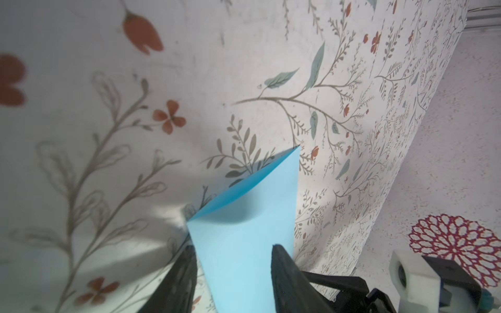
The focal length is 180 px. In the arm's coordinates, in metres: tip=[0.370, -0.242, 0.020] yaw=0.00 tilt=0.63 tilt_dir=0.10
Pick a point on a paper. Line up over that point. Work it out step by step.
Paper: at (244, 235)
Where the gripper would land: (217, 234)
Error right in the image ≈ 0.021 m
Error up in the image ≈ -0.014 m
Image right, in the arm's axes = (cos(yaw), sin(yaw)) = (cos(0.00), sin(0.00)) = (1.000, 0.000)
Image up, in the arm's axes = (-sin(yaw), cos(yaw)) = (0.000, 1.000)
Move = error right × image right + error up × image up = 0.021 × (1.000, 0.000) + (-0.014) × (0.000, 1.000) = (0.021, -0.014) m
New position = tip + move = (0.370, -0.242) + (0.021, -0.014) = (0.391, -0.256) m
Distance to move = √(0.021² + (-0.014)²) = 0.025 m
Lined up before moving (within 0.02 m)? 0.025 ≥ 0.02, so no
